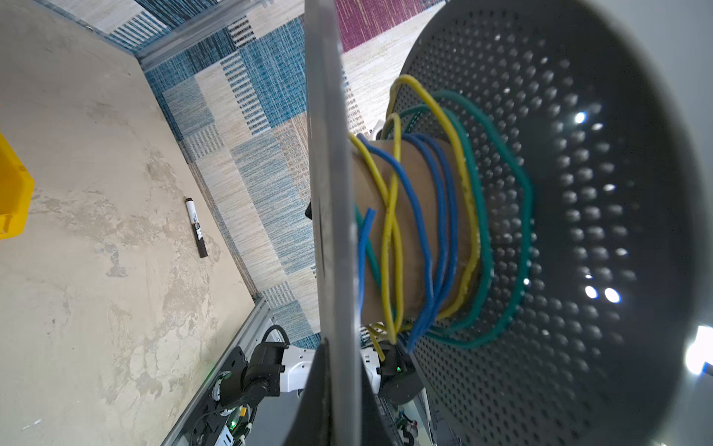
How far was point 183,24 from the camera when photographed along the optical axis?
2.187 feet

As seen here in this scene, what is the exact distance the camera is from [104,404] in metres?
0.334

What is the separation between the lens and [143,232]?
48.7 cm

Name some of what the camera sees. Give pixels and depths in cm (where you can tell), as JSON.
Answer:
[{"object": "cables", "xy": [422, 231]}, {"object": "black marker", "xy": [197, 228], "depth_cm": 62.2}]

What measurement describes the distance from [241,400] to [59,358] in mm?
266

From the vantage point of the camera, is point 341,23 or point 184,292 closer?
point 184,292

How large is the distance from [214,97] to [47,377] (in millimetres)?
660

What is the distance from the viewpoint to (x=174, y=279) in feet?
1.688

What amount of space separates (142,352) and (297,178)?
502 millimetres

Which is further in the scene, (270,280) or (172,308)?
(270,280)

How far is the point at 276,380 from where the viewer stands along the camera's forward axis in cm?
45.6

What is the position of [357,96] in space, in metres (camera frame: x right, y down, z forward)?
(0.042, -0.310, 0.696)

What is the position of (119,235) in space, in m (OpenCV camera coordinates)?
(-0.391, 0.033, 0.438)

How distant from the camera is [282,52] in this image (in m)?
0.692

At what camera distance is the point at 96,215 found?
1.355ft

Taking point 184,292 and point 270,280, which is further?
point 270,280

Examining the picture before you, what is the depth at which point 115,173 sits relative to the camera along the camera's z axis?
1.555 feet

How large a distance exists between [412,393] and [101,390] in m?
0.479
